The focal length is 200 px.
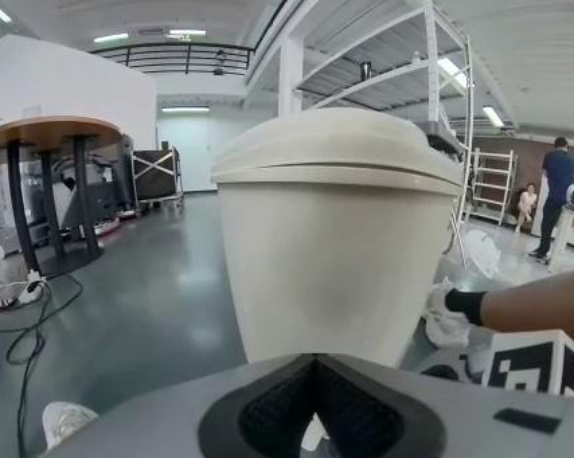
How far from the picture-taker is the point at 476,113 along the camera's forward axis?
3.366 meters

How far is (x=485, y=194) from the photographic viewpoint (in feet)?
13.777

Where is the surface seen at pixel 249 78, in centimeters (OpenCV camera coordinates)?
(-88.2, -331.6, 401.5)

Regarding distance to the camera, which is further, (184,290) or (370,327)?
(184,290)

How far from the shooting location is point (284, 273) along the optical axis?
136 millimetres

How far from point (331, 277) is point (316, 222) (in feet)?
0.118

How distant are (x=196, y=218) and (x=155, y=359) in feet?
5.963

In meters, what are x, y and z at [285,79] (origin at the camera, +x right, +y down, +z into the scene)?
(-0.059, -1.993, 2.441)

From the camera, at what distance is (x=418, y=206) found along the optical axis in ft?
0.347

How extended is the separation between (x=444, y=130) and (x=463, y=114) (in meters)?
6.364

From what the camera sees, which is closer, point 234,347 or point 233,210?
point 233,210

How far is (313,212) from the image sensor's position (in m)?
0.110

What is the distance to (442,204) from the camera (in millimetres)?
121

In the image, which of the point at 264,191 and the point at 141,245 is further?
the point at 141,245

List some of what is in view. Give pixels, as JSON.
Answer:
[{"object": "counter", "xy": [43, 132]}]

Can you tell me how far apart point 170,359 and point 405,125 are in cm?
60.4

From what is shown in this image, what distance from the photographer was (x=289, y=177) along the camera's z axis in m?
0.107

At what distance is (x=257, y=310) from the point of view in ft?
0.597
